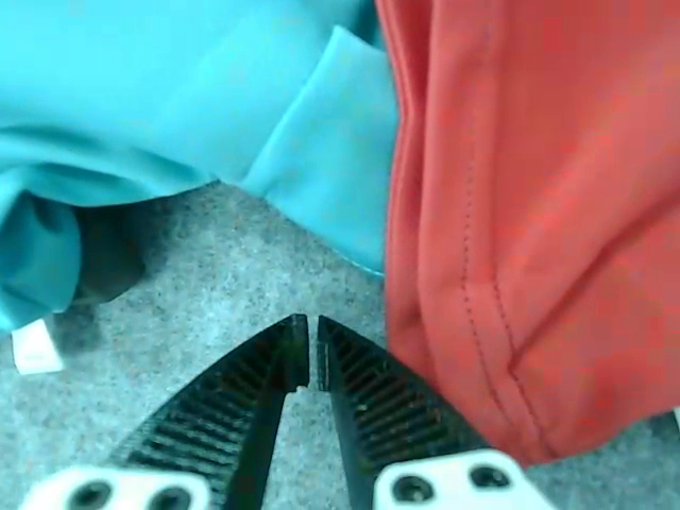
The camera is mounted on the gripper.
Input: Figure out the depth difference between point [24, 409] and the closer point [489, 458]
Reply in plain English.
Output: About 0.066 m.
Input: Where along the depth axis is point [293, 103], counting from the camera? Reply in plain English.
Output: Approximately 0.096 m.
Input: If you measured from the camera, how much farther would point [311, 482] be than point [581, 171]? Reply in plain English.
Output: Approximately 0.029 m.
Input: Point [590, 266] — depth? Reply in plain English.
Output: Its depth is about 0.107 m.
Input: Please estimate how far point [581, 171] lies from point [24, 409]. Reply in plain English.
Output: My estimate is 0.163 m.
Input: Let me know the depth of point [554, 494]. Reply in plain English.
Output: Estimated at 0.123 m.
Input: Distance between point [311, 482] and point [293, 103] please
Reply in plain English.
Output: ~0.100 m
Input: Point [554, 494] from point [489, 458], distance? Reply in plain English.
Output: 0.063 m
